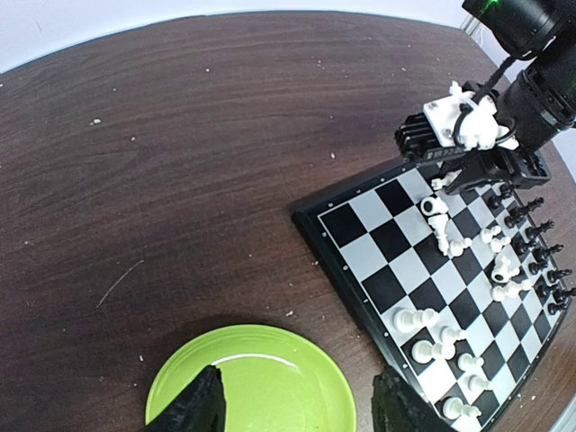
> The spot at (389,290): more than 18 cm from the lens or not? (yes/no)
Yes.
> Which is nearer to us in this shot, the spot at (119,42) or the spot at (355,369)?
The spot at (355,369) is closer.
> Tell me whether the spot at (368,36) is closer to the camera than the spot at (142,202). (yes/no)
No.
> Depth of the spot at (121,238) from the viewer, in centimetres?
Maybe 22.4 cm.
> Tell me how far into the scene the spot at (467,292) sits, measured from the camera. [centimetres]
25.2 cm from the camera.
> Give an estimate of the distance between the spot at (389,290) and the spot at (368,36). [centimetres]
Around 39.9 cm.
